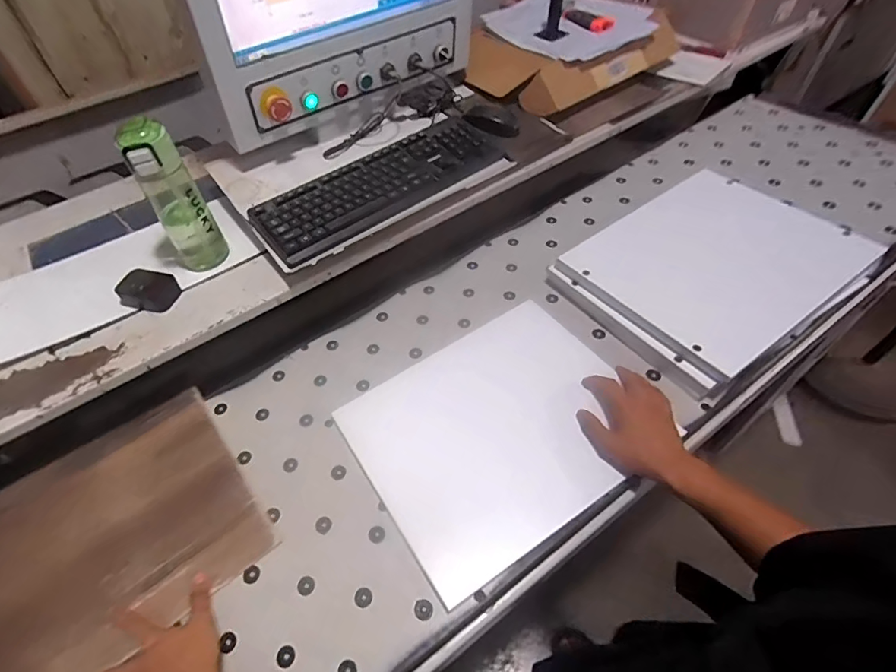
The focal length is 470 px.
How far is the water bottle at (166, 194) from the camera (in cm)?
67.9
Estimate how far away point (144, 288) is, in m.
0.689
